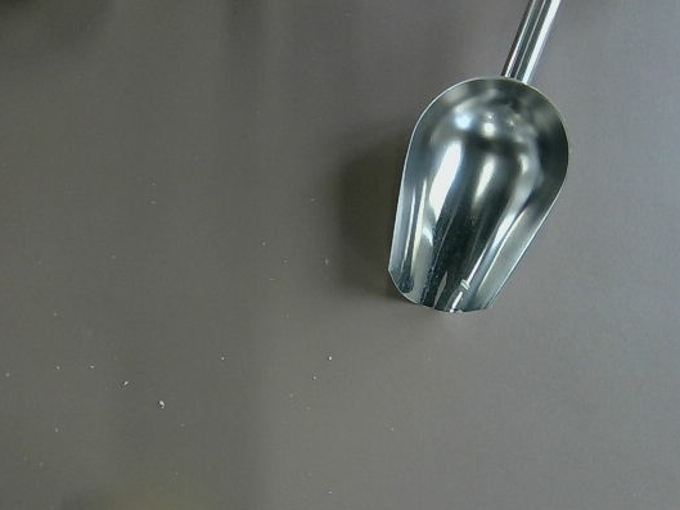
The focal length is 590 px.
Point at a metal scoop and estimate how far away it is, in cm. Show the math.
Location: (482, 197)
Edge pixels: (421, 116), (568, 148)
Apparent span = √((568 − 421)² + (148 − 116)²) = 150 px
True span ≈ 9.0 cm
Depth = focal length × true span ÷ apparent span = 590 × 9.0 ÷ 150 = 35.4 cm
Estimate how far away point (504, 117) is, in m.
0.37
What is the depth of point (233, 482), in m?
0.39
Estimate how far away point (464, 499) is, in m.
0.39
